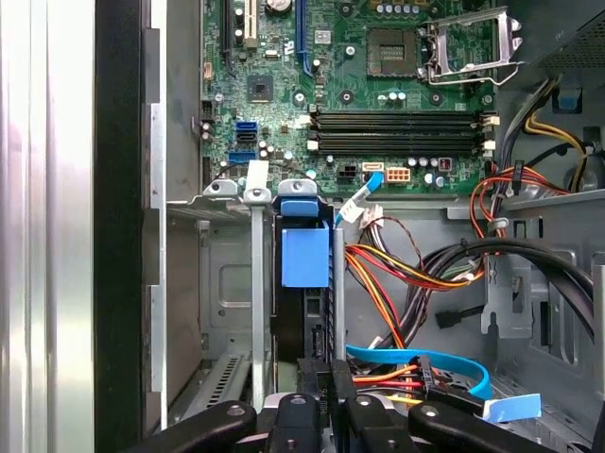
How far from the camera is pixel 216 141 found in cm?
30.7

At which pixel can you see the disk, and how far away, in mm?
(304,312), 171 mm

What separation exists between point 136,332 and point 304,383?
0.071 m

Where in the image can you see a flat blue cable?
(442, 360)

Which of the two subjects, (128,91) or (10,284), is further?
(10,284)

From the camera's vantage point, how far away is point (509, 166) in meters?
0.304

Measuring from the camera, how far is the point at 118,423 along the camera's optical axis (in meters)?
0.148

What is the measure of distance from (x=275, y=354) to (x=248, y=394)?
82 mm

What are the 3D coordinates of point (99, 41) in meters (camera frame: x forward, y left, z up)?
(0.150, 0.082, 0.078)

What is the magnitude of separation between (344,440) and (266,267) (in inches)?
3.23

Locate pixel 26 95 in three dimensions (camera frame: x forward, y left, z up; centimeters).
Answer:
(32.3, 24.1, 11.9)

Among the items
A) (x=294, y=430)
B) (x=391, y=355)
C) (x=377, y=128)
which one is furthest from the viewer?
(x=377, y=128)

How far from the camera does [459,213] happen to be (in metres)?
0.315

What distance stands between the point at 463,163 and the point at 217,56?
8.80 inches

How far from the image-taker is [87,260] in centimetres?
32.3

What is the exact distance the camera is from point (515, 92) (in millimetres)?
323

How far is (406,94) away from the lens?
0.311 m

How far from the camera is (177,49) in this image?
259 millimetres
